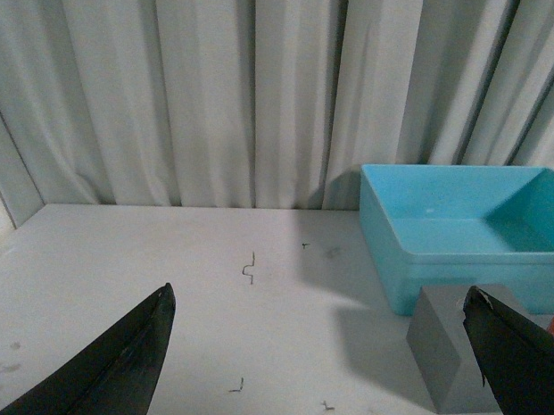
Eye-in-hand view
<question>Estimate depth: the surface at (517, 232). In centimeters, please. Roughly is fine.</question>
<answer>Depth: 59 cm.</answer>
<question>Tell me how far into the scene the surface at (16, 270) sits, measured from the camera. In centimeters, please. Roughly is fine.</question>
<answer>It's about 50 cm away.</answer>
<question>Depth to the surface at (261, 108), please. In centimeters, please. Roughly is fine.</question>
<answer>That's 54 cm.</answer>
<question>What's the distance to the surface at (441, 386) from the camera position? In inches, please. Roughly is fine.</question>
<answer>I'd estimate 13 in.</answer>
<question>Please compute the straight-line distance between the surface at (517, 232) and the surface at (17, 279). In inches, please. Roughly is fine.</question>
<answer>Around 30 in, point to point.</answer>
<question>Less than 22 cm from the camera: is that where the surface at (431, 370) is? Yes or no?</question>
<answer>No.</answer>
